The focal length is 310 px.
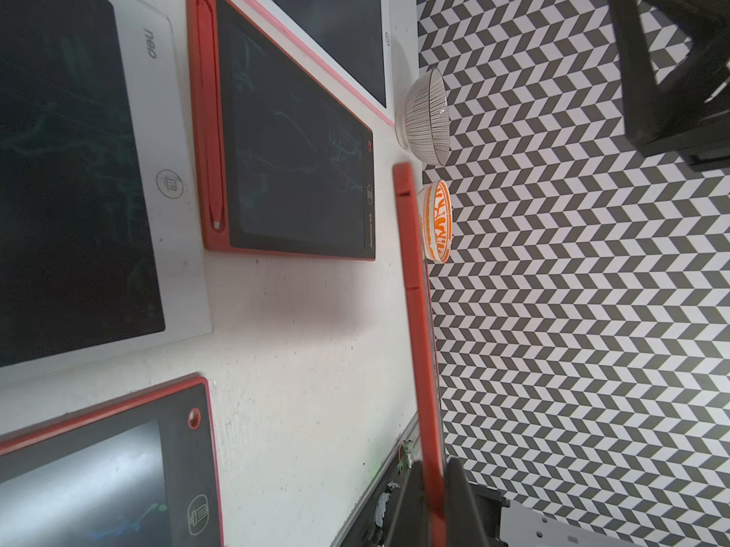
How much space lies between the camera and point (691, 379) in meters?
0.574

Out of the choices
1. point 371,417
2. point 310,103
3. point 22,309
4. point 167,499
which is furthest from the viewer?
point 371,417

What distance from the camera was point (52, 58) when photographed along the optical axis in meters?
0.109

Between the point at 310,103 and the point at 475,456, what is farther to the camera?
the point at 475,456

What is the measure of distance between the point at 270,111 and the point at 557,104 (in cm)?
59.8

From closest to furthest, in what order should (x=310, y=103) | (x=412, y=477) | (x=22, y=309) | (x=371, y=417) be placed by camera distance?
(x=412, y=477) < (x=22, y=309) < (x=310, y=103) < (x=371, y=417)

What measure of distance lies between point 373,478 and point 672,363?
58.3 cm

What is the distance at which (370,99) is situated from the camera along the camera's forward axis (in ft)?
1.279

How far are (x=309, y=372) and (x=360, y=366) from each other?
11.6 centimetres

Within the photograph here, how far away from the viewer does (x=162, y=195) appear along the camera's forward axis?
0.484 feet

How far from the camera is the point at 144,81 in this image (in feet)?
0.458

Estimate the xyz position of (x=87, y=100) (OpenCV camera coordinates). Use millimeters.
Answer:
(-113, -66, 119)

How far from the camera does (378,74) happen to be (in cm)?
42.1

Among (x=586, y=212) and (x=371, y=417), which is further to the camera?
(x=586, y=212)

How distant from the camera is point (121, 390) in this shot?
0.132 m

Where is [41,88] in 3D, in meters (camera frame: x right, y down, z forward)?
(-0.119, -0.064, 0.106)

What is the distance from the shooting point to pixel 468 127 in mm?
663

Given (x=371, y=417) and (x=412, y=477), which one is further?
(x=371, y=417)

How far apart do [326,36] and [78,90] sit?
23.9 centimetres

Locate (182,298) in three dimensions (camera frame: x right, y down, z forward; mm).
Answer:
(-98, 13, 158)

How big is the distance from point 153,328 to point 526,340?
2.323 feet

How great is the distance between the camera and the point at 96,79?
4.81 inches

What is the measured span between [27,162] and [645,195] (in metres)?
0.764
